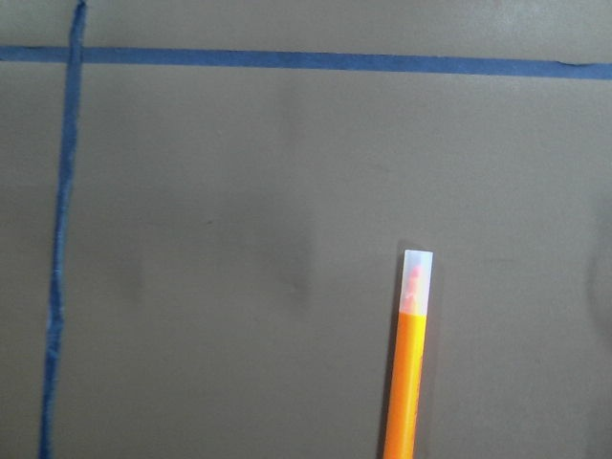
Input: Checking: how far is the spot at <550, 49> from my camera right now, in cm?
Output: 26.5 centimetres or so.
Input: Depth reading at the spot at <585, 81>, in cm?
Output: It's about 26.3 centimetres away.
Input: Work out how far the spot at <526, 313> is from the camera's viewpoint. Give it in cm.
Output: Approximately 25.9 centimetres.
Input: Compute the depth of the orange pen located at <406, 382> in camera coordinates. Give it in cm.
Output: Approximately 25.1 centimetres.
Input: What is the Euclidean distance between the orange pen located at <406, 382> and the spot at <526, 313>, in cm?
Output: About 8.1 centimetres apart.
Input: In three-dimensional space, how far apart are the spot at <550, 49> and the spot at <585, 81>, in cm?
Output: Close to 2.8 centimetres.
